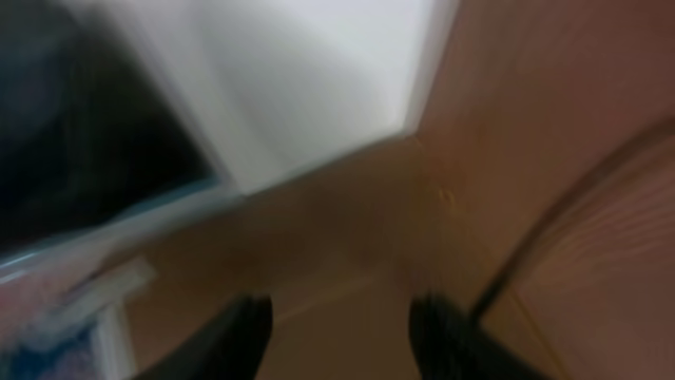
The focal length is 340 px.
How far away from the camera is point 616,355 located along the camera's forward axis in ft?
1.28

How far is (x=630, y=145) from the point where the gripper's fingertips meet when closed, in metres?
0.31

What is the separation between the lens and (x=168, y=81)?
0.38 m

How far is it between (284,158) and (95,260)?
1.162 feet

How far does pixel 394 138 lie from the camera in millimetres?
664

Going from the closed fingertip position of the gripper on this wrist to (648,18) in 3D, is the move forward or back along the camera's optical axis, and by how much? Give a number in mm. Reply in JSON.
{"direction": "forward", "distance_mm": 139}

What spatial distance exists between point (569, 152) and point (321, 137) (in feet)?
1.15

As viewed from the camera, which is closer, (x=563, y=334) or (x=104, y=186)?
(x=563, y=334)

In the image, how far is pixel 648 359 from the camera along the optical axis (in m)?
0.35

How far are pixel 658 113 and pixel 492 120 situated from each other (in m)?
0.18

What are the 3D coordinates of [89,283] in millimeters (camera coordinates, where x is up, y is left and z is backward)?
(-149, 404, -545)

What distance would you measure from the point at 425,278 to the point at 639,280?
0.28 metres

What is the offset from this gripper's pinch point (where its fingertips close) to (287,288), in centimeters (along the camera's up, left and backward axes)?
(-12.1, 8.2, -44.7)

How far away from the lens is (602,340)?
1.310 ft

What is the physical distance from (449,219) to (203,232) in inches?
16.73

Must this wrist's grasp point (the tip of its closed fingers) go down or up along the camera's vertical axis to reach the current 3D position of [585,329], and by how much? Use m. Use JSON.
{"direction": "down", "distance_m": 0.138}

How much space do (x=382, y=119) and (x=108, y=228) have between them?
0.51 meters

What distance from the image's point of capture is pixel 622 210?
0.31 meters

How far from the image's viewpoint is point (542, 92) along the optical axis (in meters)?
0.34

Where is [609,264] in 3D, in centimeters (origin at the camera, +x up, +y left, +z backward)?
(-7.5, -27.6, -34.7)

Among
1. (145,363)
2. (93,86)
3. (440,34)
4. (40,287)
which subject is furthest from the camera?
(40,287)

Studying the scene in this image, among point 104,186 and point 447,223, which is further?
point 447,223

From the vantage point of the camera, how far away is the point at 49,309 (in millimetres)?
529

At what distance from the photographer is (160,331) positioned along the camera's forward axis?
51.4cm

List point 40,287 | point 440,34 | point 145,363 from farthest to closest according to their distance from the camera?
point 40,287
point 145,363
point 440,34

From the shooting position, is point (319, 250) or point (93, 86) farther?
point (319, 250)

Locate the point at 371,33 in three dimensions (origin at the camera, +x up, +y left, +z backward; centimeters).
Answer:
(19.7, -4.0, -42.8)
